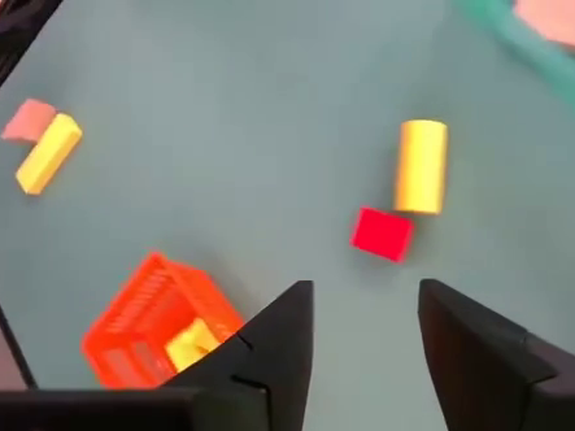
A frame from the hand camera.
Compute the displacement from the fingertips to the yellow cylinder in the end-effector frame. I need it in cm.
4.7 right; 1.5 up; 18.8 forward
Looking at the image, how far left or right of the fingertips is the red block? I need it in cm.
2.2 right
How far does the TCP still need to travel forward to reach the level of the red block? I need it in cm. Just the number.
18.0
